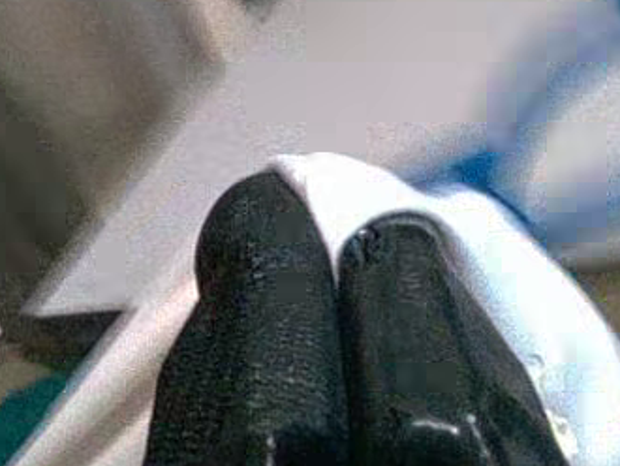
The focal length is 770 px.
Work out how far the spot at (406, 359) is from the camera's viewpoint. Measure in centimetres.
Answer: 6 centimetres
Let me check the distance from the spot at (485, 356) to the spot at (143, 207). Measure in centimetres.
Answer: 50 centimetres
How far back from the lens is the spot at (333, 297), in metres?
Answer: 0.07 metres
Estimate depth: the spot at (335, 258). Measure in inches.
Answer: 3 inches
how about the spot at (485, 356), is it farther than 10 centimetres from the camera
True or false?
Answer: false
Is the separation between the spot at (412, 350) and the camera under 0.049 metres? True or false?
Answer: false
